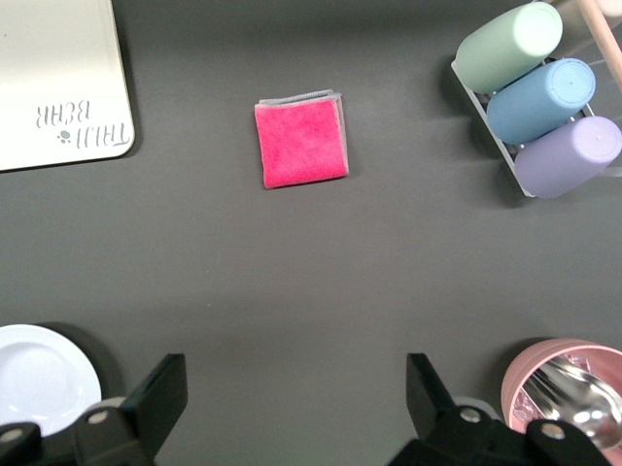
Question: Which of the two, point x=160, y=63 or point x=439, y=389, is further from the camera? Answer in a sentence.
Answer: It's point x=160, y=63.

Question: Say how far point x=160, y=63 is from point x=461, y=351. Tell me briefly.
Answer: Around 62.3 centimeters.

Question: Could you estimate how far point x=296, y=449 is from the camera? Tell me briefly.
Answer: Estimated at 61.8 centimeters.

Question: If I'm looking through this camera, how far away is point x=67, y=16? Answer in a sentence.
Answer: The camera is 52.2 centimeters from point x=67, y=16.

Question: Can you tell how far point x=345, y=356 is from the camera? Tell me briefly.
Answer: Approximately 59.2 centimeters.

